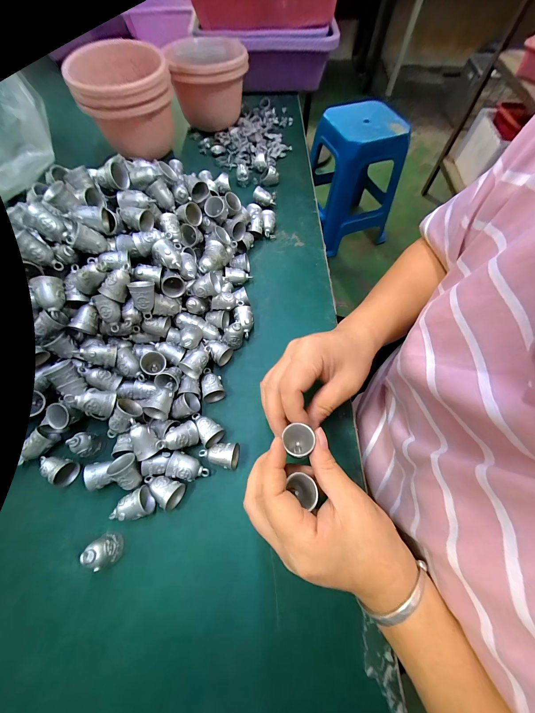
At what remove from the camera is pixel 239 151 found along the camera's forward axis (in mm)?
481

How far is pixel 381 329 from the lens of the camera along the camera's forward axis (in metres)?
0.248

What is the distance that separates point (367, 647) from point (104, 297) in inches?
14.83

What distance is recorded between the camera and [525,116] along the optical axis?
1.026 metres

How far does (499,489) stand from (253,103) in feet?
2.457

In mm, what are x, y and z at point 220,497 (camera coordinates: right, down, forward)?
(-44, 134, 246)

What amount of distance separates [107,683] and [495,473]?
0.316m

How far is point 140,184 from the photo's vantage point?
302 mm

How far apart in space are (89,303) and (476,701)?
0.405 m

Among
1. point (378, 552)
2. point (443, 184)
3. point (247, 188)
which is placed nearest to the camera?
point (378, 552)

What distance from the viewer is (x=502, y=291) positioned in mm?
164

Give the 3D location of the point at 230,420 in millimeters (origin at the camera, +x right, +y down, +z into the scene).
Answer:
(-40, 70, 281)

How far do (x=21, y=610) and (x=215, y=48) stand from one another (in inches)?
28.59

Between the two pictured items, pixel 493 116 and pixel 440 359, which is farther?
pixel 493 116

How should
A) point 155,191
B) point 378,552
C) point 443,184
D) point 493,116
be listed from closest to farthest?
point 378,552, point 155,191, point 493,116, point 443,184

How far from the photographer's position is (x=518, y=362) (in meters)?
0.160

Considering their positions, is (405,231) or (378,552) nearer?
(378,552)

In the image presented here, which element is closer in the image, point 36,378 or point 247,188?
point 36,378

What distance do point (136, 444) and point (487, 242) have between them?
326mm

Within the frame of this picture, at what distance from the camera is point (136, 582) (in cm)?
22.0

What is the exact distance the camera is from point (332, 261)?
51.01 inches

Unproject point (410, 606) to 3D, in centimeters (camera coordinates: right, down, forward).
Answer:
(8.7, 15.2, 15.7)

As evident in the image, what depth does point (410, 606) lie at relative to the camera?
15.7 centimetres
